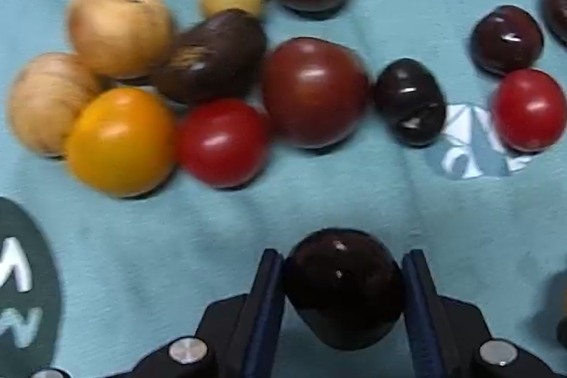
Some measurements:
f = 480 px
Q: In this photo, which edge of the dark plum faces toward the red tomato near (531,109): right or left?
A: right
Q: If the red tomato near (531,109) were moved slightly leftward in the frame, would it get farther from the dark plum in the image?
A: no
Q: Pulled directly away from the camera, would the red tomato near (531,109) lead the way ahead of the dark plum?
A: yes
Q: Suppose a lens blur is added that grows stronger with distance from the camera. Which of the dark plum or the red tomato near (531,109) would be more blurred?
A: the red tomato
